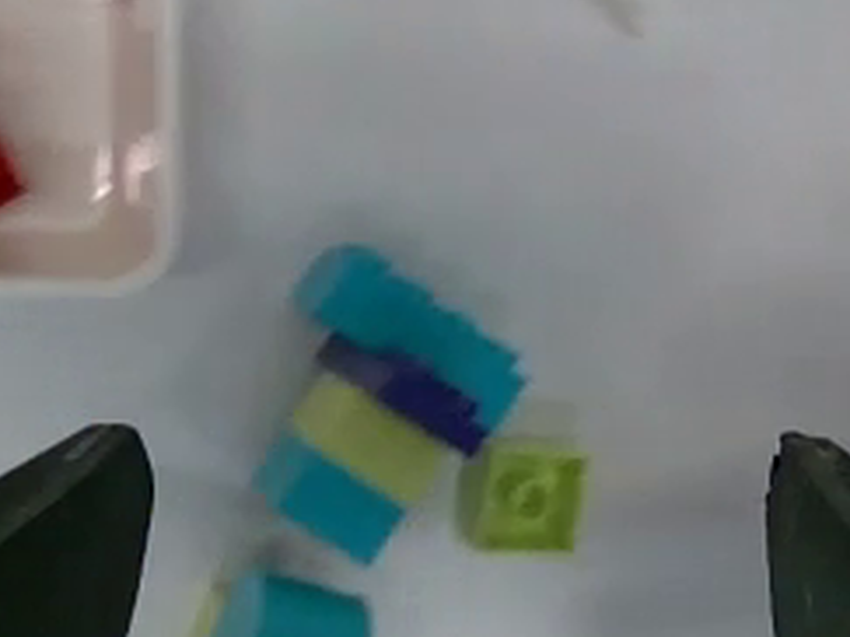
> How wide do my fingers need to spread to hold the lime green brick at (515, 488)?
37 mm
